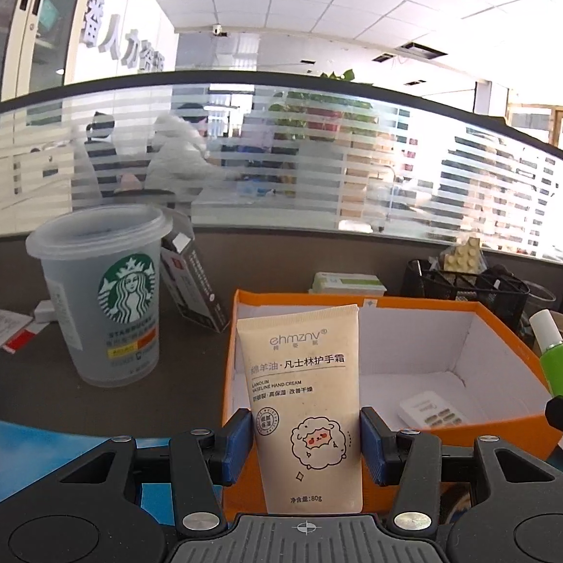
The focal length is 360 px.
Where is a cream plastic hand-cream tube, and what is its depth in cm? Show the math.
Position in the image: (307, 406)
Endpoints: (252, 412), (360, 408)
Size in the image = √((360 − 252)² + (412 − 408)²) = 108 px
True size ≈ 4.3 cm
Distance = focal length × true size / size in the image = 360 × 4.3 / 108 = 14.3 cm
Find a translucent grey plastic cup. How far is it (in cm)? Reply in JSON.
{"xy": [102, 294], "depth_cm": 30.1}
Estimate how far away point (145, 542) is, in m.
0.05
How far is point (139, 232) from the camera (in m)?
0.30
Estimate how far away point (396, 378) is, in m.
0.43
